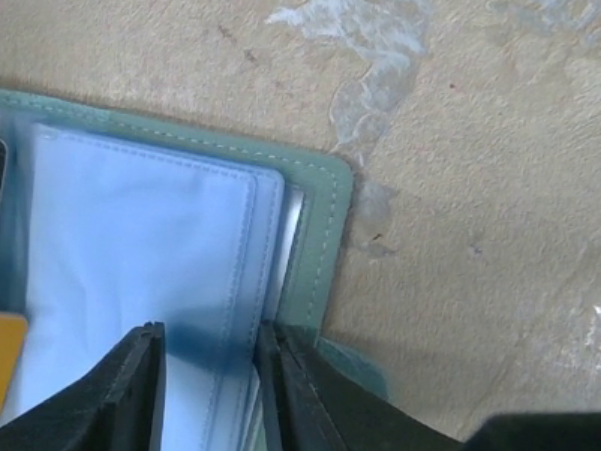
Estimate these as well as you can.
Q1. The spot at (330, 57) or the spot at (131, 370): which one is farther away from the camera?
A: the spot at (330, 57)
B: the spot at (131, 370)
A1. A

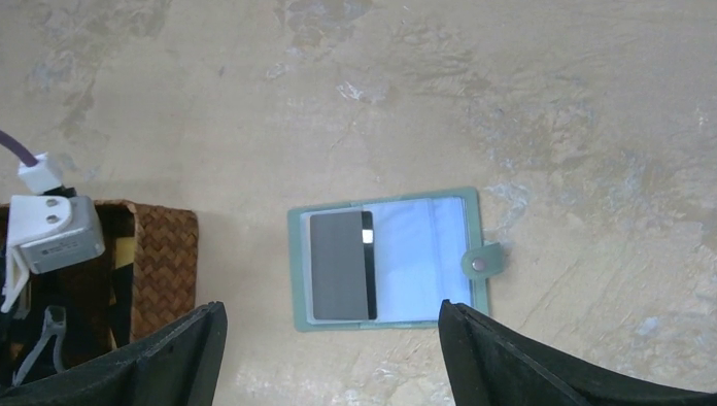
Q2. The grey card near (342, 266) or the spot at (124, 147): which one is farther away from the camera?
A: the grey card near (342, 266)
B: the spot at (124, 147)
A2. B

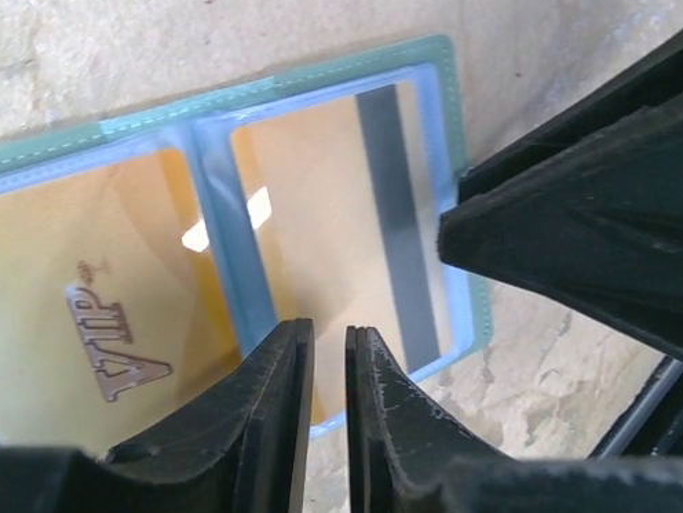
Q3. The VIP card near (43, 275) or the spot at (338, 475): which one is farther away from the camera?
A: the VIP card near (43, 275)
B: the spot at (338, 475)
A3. B

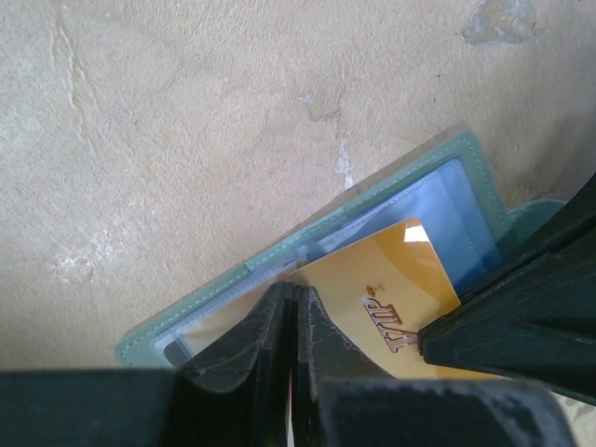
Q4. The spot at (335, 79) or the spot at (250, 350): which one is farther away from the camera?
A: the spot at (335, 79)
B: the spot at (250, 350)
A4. A

